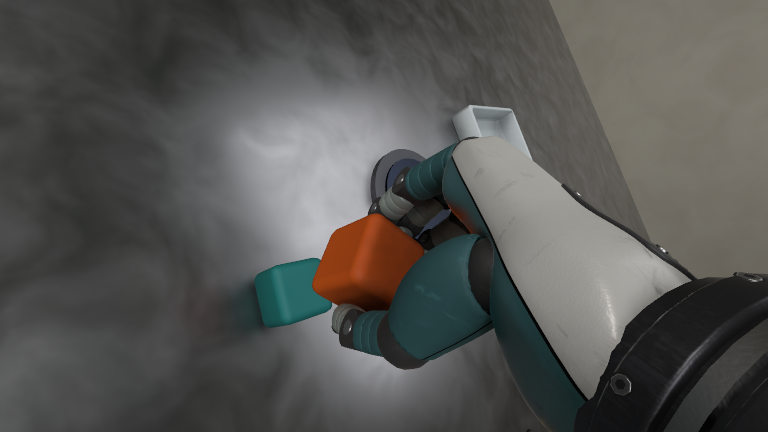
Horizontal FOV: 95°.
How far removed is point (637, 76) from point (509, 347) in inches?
144.36

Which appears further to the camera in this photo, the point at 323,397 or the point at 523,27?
the point at 523,27

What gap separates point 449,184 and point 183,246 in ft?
0.622

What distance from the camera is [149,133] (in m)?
0.238

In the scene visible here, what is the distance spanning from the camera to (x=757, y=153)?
2496mm

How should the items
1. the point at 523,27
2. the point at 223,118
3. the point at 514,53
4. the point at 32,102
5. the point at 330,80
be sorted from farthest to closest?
the point at 523,27 → the point at 514,53 → the point at 330,80 → the point at 223,118 → the point at 32,102

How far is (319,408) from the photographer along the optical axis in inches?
10.13

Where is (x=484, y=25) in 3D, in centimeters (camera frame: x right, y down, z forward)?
(20.2, -38.4, 70.6)

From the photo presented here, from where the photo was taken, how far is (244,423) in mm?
223

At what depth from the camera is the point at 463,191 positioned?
4.64 inches

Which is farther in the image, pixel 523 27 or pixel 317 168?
pixel 523 27

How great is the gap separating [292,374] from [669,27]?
367.9 centimetres

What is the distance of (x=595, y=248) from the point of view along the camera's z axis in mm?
75

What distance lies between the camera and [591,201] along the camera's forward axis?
2.681 ft

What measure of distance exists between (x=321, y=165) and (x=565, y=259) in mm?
274

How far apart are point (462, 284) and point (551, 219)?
28mm

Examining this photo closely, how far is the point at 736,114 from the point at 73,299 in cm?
367.0

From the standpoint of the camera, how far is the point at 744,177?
2561mm

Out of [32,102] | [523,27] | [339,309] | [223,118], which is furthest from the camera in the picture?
[523,27]

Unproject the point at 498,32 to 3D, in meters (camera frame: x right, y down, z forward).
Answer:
(0.244, -0.391, 0.747)

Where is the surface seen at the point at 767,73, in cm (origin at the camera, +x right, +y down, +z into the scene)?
(262.4, -97.5, 239.8)

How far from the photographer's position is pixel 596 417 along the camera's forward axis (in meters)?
0.059
